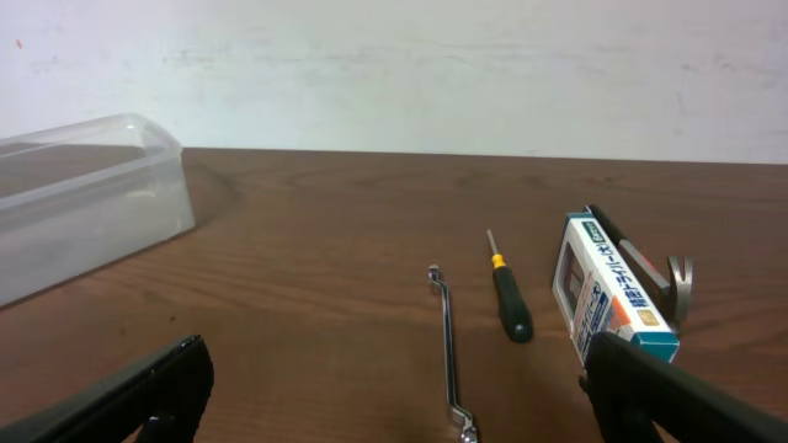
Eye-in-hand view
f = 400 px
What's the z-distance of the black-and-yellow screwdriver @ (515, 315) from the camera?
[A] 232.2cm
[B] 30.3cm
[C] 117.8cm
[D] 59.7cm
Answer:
B
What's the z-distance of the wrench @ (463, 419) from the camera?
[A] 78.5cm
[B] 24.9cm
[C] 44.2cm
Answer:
B
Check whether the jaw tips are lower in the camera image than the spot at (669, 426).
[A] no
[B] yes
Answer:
A
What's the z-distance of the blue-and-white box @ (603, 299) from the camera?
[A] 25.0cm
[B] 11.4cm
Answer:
A
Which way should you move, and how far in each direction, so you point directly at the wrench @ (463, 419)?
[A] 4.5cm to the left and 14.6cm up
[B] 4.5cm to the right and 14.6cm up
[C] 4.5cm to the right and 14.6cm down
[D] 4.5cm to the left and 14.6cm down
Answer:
C
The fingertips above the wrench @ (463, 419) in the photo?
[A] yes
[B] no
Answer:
A
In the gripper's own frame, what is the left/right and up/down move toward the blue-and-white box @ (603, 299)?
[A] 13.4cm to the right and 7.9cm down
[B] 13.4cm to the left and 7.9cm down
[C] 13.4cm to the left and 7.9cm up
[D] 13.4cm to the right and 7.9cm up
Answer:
A
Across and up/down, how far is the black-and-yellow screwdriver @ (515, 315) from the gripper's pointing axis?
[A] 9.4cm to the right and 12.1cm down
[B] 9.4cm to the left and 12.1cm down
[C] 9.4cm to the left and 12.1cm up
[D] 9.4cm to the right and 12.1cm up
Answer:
A
